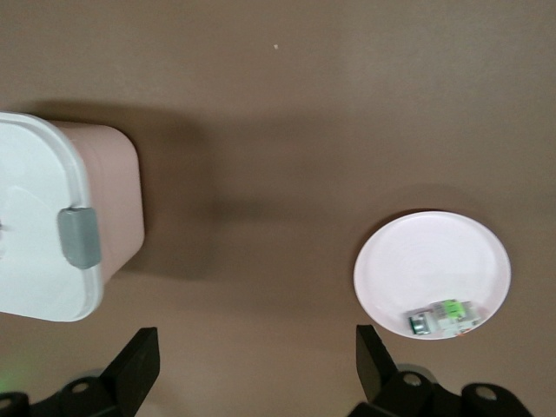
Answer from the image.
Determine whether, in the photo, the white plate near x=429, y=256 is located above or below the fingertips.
above

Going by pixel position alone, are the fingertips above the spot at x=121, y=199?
no

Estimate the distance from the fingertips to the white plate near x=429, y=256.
approx 33.3 centimetres

